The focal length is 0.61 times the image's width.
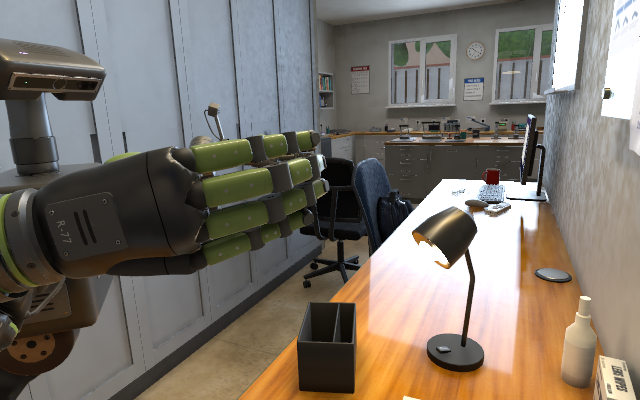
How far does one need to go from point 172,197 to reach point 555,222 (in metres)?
1.793

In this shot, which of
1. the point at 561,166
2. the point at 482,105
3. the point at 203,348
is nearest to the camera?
the point at 561,166

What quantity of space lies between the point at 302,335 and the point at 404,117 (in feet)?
23.581

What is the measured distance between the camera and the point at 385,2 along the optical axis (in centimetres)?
613.3

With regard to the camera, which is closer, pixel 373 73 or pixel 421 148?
pixel 421 148

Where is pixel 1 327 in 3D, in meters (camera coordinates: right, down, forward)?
(-0.348, 0.139, 0.433)

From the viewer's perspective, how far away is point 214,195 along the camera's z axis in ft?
0.742

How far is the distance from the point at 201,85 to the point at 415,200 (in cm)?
374.1

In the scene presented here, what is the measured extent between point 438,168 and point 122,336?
4.125 metres

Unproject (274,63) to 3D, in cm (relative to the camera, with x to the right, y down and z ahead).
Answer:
(-31.0, -93.1, 270.1)

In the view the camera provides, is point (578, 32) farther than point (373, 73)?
No

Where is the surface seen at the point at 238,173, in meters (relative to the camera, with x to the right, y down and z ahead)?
(-0.048, -0.016, 0.232)

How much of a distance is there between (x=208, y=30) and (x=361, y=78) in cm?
592.1

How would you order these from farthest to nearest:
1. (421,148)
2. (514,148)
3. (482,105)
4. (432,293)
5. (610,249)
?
(482,105) > (421,148) > (514,148) > (432,293) > (610,249)

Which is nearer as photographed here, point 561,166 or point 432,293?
point 432,293

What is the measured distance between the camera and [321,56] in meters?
7.276

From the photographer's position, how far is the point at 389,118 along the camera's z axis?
7.620 meters

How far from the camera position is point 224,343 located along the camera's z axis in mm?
2228

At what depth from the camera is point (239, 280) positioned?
250.4 centimetres

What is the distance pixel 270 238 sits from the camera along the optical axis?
10.09 inches

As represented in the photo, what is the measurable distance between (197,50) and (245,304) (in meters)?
1.542

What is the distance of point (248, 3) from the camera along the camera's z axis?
2.401 meters

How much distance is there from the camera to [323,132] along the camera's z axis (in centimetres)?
716.5
